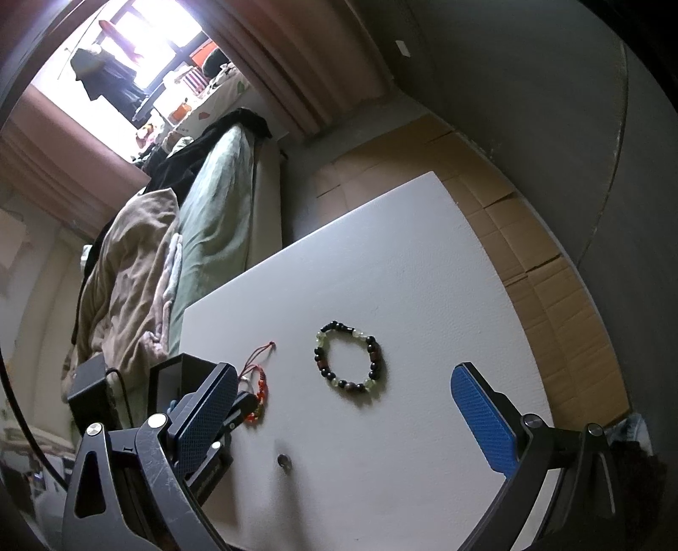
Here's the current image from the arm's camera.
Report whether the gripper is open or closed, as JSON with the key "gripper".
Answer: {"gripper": "open"}
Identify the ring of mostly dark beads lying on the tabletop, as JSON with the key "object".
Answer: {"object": "bracelet"}
How far apart are the white rectangular table seen at (423,263) and the pale green sheet seen at (220,203) in real space, point to point in cm? Number only.
Answer: 63.0
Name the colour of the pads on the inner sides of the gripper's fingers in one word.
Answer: Blue
